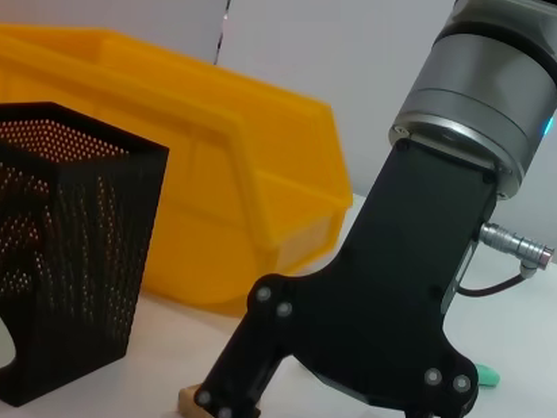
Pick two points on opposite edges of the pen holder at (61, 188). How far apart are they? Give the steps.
Real size: about 13.1 cm
Opposite edges: (65, 108), (65, 383)
Size in the image = 383 - 108 = 275 px
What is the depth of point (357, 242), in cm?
28.3
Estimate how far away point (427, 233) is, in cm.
28.3
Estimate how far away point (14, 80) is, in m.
0.477
